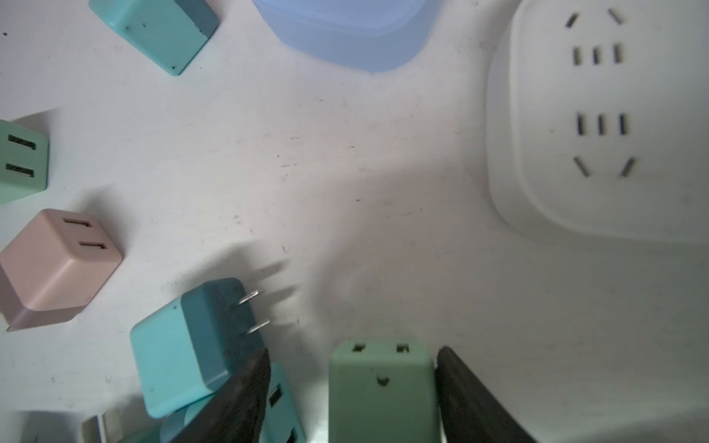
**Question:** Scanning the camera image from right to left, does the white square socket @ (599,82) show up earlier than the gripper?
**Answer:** yes

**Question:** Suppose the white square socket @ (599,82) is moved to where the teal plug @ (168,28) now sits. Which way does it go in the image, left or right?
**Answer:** left

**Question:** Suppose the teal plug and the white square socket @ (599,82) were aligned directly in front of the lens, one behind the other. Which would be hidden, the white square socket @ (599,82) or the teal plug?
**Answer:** the teal plug

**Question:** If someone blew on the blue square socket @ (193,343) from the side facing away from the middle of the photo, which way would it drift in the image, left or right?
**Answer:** right

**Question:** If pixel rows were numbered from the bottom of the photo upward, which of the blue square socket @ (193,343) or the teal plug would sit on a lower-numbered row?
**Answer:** the blue square socket

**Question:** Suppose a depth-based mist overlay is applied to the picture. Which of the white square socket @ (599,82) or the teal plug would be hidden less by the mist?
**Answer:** the white square socket

